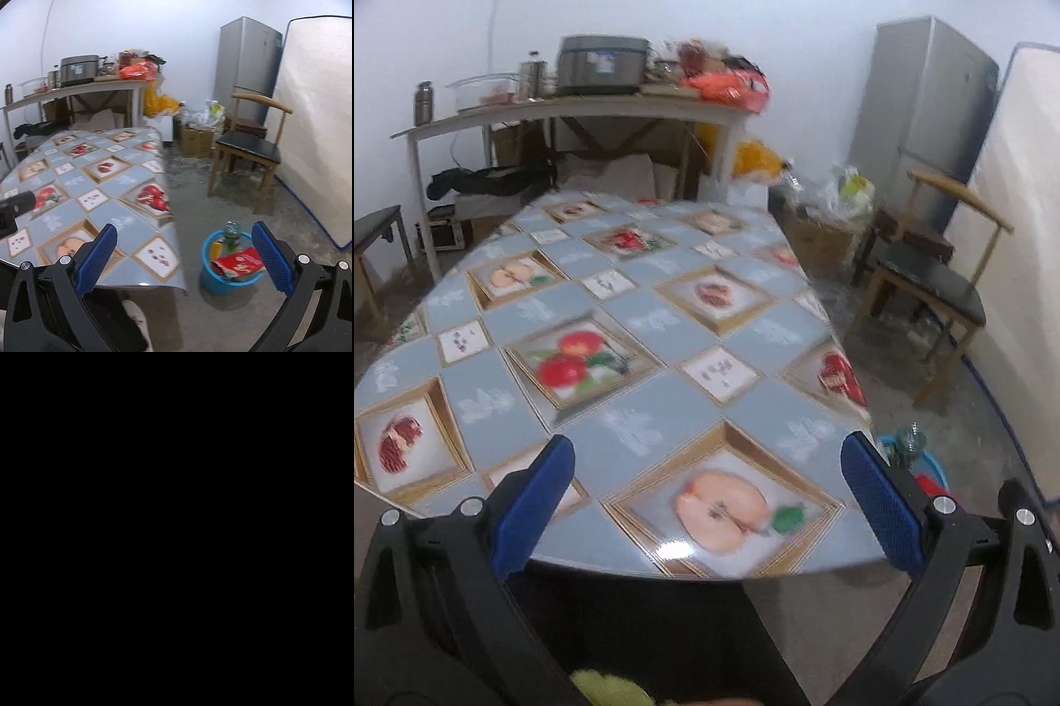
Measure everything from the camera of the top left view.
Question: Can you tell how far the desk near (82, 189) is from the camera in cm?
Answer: 36.5

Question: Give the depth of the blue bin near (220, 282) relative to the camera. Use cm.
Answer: 47.6

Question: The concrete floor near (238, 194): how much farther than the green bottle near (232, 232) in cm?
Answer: 64.8

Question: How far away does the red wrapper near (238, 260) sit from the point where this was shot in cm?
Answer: 51.9

